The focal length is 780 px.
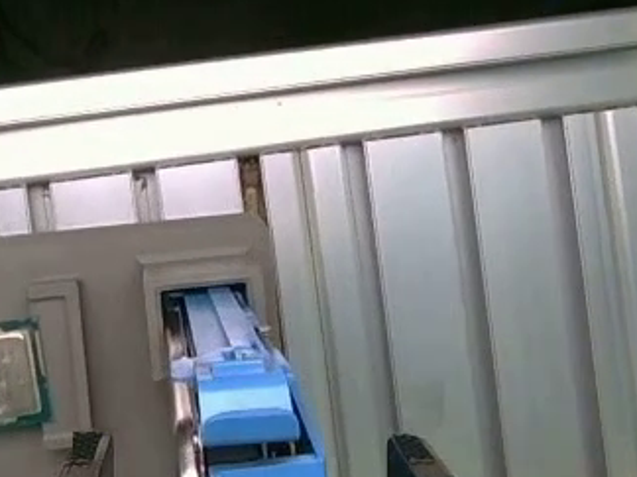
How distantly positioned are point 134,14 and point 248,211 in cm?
85.3

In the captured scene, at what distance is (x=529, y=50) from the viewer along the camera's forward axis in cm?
31.1

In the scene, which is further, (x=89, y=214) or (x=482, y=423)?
(x=482, y=423)

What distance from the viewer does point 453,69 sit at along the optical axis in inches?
12.10

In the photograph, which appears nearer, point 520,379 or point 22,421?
point 22,421

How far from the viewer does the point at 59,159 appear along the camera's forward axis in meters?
0.28

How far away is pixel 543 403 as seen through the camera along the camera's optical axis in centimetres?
32.7

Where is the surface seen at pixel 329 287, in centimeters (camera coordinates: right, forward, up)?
(0.3, 30.6, -1.8)

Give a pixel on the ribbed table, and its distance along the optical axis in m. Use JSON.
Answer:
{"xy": [555, 265], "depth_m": 0.323}

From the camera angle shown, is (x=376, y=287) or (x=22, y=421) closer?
(x=22, y=421)

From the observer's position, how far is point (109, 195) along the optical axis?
0.934 ft

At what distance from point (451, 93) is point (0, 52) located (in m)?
0.90

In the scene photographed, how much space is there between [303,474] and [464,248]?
7.34 inches

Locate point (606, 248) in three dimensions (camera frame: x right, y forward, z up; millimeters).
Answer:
(111, 326, -3)

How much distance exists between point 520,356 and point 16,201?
0.666 feet

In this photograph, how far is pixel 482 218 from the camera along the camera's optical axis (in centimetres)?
31.5

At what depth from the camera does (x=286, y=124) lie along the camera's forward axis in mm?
297

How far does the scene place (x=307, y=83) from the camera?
296mm
